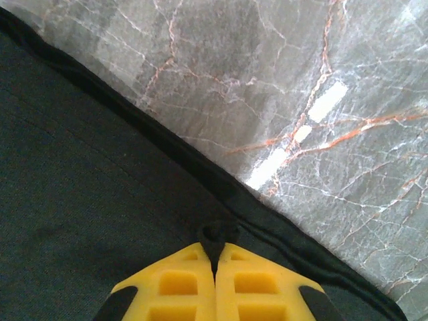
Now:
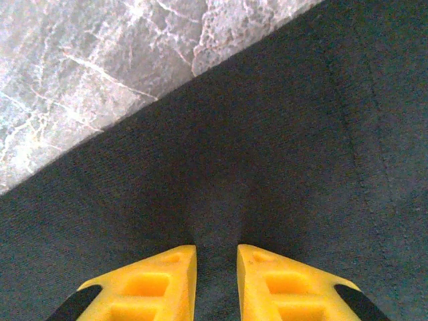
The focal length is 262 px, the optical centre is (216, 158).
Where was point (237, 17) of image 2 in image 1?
out of view
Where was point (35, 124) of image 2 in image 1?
out of view
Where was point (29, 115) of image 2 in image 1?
out of view
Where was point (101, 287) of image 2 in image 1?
on the gripper
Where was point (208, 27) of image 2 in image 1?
out of view
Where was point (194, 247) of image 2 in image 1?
on the gripper
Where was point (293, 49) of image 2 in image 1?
out of view
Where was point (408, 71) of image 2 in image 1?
out of view
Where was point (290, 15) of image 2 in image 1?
out of view
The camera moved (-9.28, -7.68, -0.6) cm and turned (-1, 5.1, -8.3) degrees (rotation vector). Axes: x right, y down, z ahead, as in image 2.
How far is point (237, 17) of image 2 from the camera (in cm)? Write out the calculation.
In image 1: out of view, so can't triangulate
Depth ≈ 6.3 cm
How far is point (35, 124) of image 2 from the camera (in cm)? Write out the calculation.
In image 1: out of view, so can't triangulate
Depth ≈ 7.3 cm
